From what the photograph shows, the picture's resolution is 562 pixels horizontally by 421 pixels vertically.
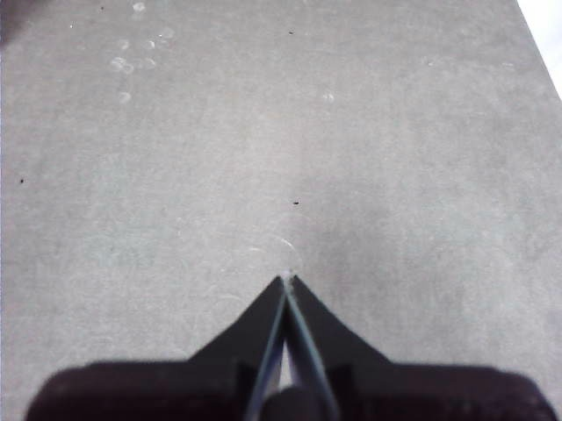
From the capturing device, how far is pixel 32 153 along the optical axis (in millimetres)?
363

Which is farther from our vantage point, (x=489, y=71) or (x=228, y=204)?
(x=489, y=71)

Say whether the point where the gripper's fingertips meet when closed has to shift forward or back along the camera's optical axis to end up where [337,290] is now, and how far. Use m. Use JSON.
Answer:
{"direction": "forward", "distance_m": 0.226}

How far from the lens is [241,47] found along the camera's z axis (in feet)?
1.556

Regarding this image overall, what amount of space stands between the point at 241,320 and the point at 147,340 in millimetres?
248

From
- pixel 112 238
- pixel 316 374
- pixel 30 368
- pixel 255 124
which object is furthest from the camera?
pixel 255 124

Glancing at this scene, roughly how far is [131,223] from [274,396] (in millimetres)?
290

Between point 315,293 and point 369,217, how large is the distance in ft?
0.326

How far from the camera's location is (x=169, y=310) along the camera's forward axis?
0.324m

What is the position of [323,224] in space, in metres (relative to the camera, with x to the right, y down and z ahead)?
(0.035, 0.015, 0.388)

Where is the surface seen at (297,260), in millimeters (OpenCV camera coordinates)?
(8, 48, 366)

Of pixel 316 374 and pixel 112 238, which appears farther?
pixel 112 238

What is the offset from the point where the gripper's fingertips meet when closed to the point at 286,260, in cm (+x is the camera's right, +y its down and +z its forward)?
(-0.1, 2.2, 23.0)

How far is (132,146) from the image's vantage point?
38.6cm

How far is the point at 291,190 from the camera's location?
0.398m

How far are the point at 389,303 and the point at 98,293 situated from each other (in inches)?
9.81

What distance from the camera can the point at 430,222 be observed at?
1.351ft

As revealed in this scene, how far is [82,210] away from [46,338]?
0.356 ft

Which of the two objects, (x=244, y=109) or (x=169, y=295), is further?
(x=244, y=109)

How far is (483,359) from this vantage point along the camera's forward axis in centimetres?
35.5

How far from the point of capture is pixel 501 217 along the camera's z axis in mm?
432

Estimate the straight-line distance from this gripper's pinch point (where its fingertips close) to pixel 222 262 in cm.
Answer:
22.6

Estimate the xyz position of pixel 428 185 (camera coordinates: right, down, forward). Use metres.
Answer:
(0.154, -0.026, 0.433)

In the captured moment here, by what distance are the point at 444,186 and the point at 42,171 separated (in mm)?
400

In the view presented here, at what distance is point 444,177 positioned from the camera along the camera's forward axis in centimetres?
44.2

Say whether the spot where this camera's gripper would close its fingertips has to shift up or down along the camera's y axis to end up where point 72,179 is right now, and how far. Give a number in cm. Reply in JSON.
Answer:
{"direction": "up", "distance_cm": 5.3}

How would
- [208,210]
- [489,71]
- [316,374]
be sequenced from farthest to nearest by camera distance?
[489,71]
[208,210]
[316,374]
